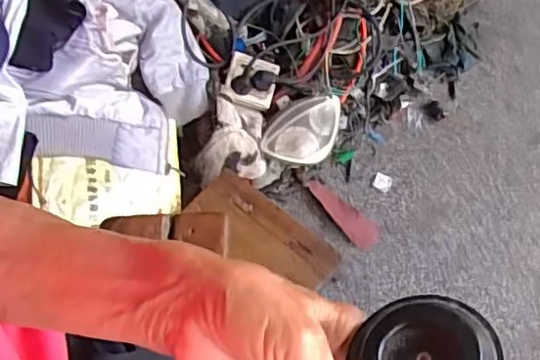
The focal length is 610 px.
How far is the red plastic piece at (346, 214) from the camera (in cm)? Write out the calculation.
Opposite edges: (309, 180), (373, 245)
Real size ≈ 16.3 cm
Size in pixels = √((373 - 309)² + (245 - 180)²) = 91 px
Distance from the camera = focal length · real size / size in pixels = 610 · 16.3 / 91 = 109.3 cm
